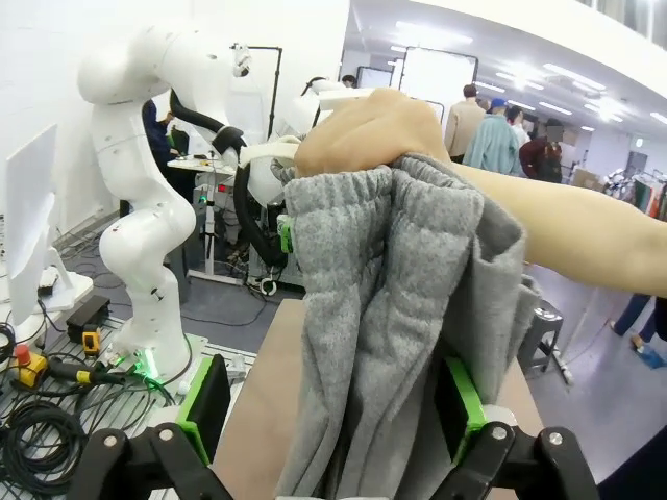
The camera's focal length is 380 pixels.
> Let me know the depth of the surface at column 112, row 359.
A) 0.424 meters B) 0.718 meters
B
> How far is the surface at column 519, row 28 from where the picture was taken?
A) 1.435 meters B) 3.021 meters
B
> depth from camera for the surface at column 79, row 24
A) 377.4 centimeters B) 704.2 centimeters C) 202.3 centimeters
C
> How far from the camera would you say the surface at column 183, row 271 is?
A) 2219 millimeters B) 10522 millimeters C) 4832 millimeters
A
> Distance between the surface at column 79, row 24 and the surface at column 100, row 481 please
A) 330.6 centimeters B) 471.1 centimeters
A
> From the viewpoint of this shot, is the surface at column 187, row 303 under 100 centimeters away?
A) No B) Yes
A
